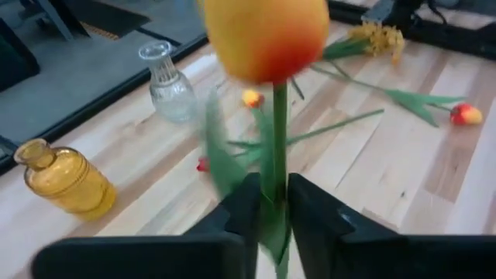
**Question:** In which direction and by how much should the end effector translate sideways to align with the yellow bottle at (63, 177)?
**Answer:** left 23.1 centimeters

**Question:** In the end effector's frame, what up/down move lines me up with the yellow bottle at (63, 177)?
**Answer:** down 8.4 centimeters

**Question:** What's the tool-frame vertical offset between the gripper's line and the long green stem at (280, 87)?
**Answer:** up 4.4 centimeters

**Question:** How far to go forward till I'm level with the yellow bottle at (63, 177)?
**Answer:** 16.3 centimeters

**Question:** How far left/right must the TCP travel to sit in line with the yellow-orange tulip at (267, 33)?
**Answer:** left 0.5 centimeters

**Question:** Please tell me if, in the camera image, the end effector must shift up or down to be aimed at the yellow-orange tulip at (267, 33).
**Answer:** up

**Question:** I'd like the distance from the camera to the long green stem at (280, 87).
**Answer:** 8.4 centimeters

